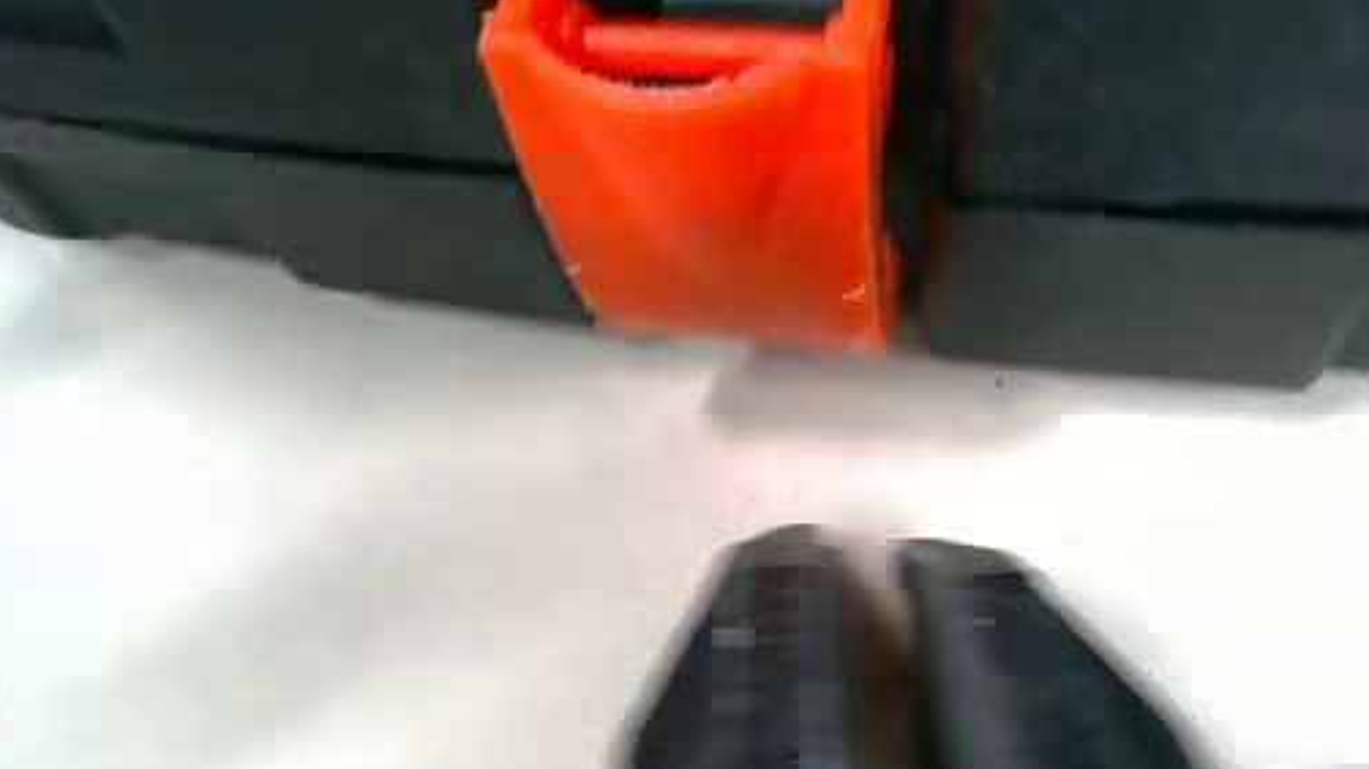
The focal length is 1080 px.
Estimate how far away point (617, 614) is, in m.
0.108
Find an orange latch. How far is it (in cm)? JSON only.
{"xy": [699, 143], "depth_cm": 7.8}
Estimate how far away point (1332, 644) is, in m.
0.102
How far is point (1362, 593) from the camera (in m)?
0.104
